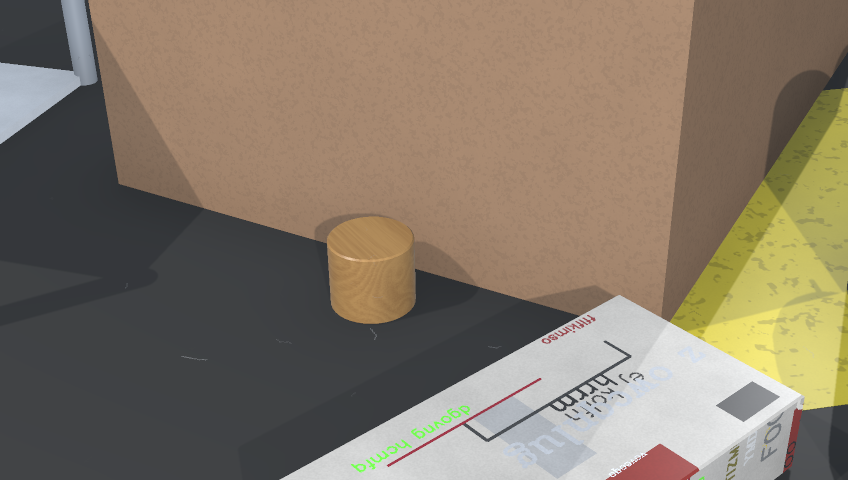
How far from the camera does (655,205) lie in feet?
1.564

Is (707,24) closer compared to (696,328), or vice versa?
(707,24)

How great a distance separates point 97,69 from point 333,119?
0.957ft

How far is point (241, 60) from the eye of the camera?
0.550 meters

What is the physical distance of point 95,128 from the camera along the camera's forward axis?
693mm

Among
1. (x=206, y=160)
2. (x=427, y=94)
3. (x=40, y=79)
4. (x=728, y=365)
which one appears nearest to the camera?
(x=728, y=365)

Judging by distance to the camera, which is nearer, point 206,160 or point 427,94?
point 427,94

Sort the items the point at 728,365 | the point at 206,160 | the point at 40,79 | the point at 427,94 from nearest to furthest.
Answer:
the point at 728,365
the point at 427,94
the point at 206,160
the point at 40,79

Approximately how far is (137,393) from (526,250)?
0.174m

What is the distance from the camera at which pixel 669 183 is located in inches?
18.46

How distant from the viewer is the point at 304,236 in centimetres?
58.3

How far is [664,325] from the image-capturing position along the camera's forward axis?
0.455 m

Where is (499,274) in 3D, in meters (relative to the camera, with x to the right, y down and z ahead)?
(0.034, 0.015, 0.533)

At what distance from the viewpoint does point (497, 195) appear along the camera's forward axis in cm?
51.3

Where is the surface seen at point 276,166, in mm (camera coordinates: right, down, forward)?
(-71, -35, 570)

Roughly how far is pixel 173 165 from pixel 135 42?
6.5 cm

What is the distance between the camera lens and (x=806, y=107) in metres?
0.688

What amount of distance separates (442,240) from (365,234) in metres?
0.040

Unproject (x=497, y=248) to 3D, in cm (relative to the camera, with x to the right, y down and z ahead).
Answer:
(3.2, 0.4, 52.7)

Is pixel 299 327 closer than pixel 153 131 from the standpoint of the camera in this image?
Yes

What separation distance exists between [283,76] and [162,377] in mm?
148

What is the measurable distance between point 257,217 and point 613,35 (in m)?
0.220

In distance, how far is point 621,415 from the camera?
16.14 inches
